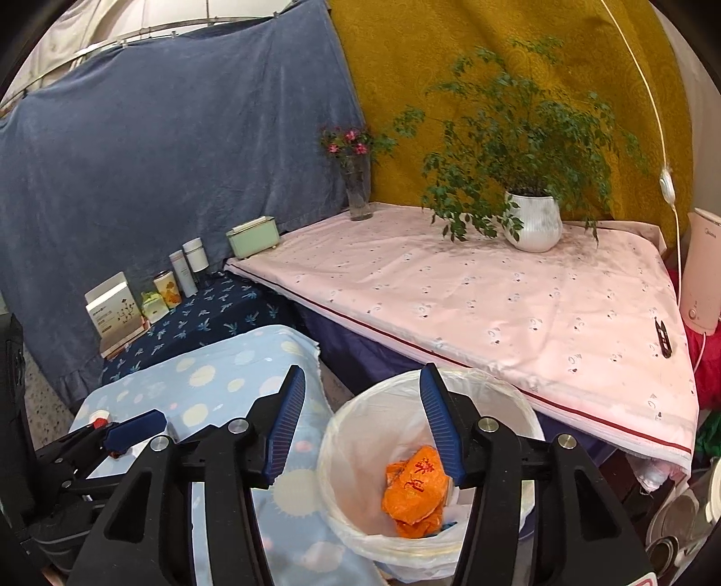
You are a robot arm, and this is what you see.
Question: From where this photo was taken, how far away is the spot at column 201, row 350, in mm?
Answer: 553 mm

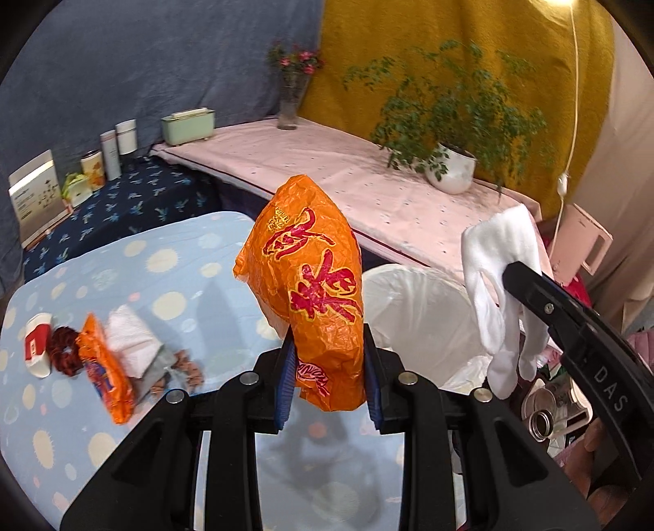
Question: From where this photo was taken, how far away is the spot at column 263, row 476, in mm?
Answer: 178 mm

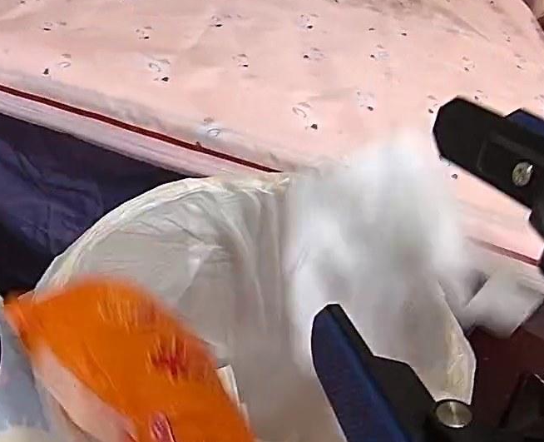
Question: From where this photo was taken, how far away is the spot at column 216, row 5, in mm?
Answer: 536 mm

